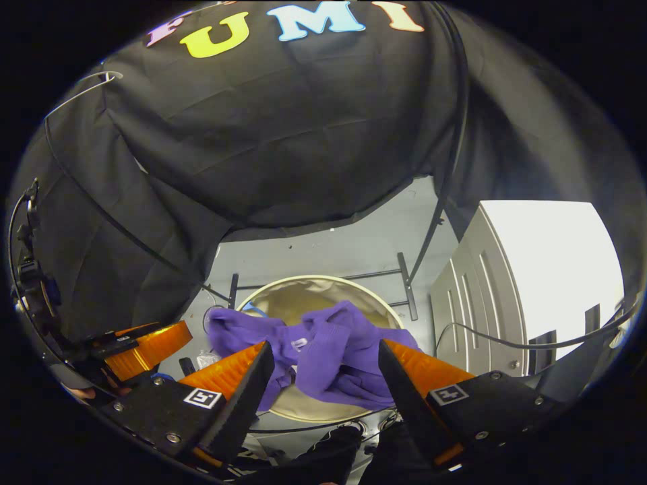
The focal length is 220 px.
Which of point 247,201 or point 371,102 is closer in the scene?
point 371,102

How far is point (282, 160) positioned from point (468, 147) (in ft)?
3.236

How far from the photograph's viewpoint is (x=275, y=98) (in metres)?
0.692

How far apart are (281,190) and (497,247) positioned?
983 millimetres

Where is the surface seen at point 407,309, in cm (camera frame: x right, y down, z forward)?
(36.1, 32.5, 83.7)

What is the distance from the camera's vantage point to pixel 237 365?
0.101 meters

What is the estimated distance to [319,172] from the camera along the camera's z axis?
3.338ft

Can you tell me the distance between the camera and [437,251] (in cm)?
100.9

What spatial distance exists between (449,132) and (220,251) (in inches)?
61.35

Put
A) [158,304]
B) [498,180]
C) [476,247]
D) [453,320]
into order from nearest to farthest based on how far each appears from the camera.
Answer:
1. [476,247]
2. [453,320]
3. [498,180]
4. [158,304]

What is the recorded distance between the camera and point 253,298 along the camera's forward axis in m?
0.468

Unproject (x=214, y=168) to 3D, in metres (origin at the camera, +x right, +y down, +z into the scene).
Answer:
(-0.524, -0.411, 0.892)

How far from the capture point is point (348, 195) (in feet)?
3.809

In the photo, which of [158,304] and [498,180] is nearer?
[498,180]

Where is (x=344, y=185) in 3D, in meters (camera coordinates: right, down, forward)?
(0.112, -0.344, 1.106)

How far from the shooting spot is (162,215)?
2.894 feet

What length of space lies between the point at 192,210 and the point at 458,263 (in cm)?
124.4

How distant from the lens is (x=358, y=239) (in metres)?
1.136

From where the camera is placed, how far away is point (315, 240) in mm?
1162

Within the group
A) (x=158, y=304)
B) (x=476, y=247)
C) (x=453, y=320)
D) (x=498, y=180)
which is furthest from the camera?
(x=158, y=304)

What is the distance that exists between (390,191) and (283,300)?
3.336 feet

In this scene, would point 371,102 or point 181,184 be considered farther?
point 181,184

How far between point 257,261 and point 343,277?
0.475 metres
